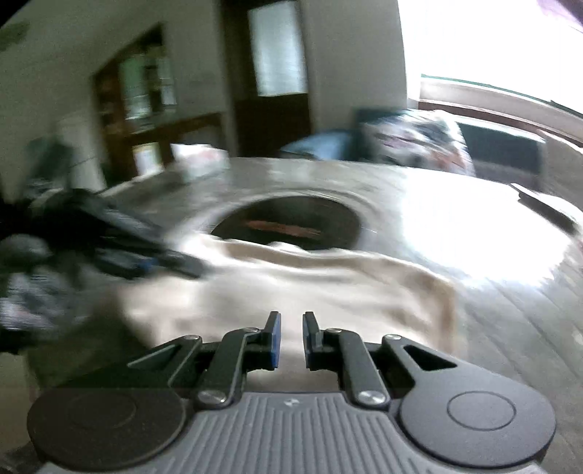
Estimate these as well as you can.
1. I'd like to know how much farther the surface at [424, 150] is than the surface at [272, 268] from where the camera is. [m]
About 1.08 metres
2. please estimate depth for the surface at [424, 317]
[m]
About 0.19 metres
3. Which is the closer of the two, the surface at [170, 42] or the surface at [309, 295]?
The surface at [309, 295]
4. Distance of the surface at [250, 113] from the lens? [m]
About 2.47 metres
